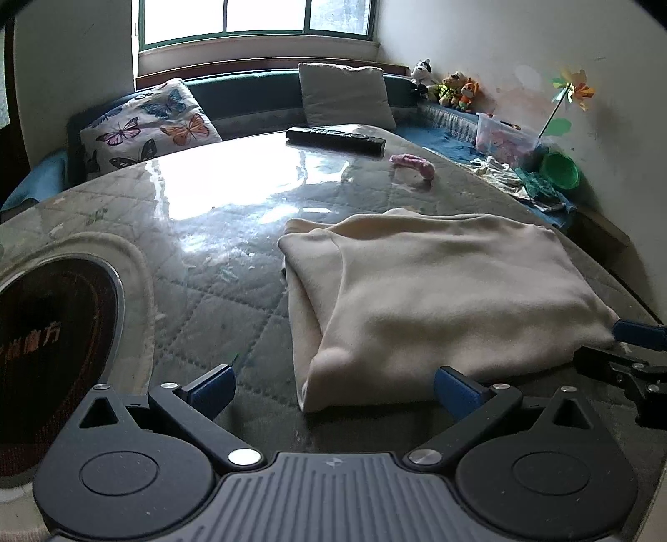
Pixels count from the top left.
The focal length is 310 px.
lens-to-point (461,181) distance:
0.388 meters.
range to point (144,67):
1.420 meters.
point (480,201) farther than point (139,385) by:
0.202 meters.
point (96,224) compared to point (477,368), nearer:
Point (477,368).
point (415,101) depth from viewpoint:
1.857 meters.
point (96,224) to point (144,67) straight line:
2.177 meters.
point (480,201) / point (477,368) distance:
0.273 meters.
spatial distance point (461,181) to point (139,385):
0.429 meters.
